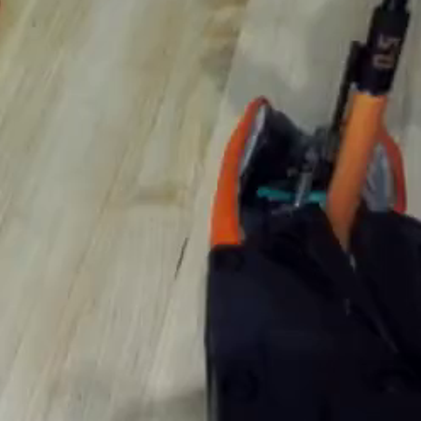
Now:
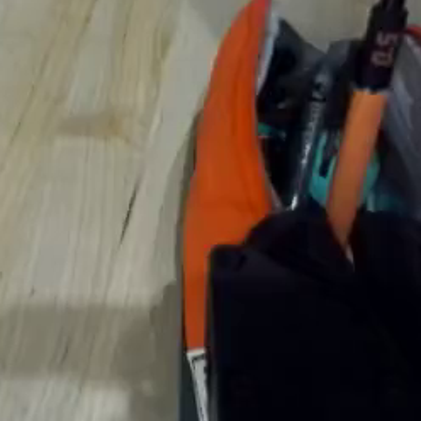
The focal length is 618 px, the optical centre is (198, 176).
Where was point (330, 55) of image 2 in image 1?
[316, 137]
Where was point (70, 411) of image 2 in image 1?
[139, 398]
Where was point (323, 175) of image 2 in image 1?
hidden
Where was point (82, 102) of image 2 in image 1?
[149, 180]
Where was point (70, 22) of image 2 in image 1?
[142, 123]
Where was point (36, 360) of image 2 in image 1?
[116, 362]
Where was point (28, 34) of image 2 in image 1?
[113, 134]
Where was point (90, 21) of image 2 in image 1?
[156, 121]
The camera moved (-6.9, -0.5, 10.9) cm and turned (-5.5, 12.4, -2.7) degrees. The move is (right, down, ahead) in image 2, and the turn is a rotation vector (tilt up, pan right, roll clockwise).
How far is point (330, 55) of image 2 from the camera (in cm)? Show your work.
Match in image 1: (316, 137)
Lens distortion: small
Corrected for the turn = (316, 137) rotated by (5.5, -12.4, 2.7) degrees = (184, 80)
Shift in x = 184 − 330 = -146 px
Pixels from centre = 184 − 198 = -14 px
Depth = (focal length × move right − pixels from centre × move ahead) ÷ shift = (618 × (-6.9) − (-14) × 10.9) ÷ (-146) = (-4264.2 − (-152.6)) ÷ (-146) = -4111.6 ÷ (-146) = 28.2 cm
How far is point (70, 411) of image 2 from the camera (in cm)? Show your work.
Match in image 1: (139, 398)
Lens distortion: small
Corrected for the turn = (139, 398) rotated by (5.5, -12.4, 2.7) degrees = (-7, 335)
Shift in x = -7 − 70 = -77 px
Pixels from centre = -7 − 198 = -205 px
Depth = (focal length × move right − pixels from centre × move ahead) ÷ shift = (618 × (-6.9) − (-205) × 10.9) ÷ (-77) = (-4264.2 − (-2234.5)) ÷ (-77) = -2029.7 ÷ (-77) = 26.4 cm
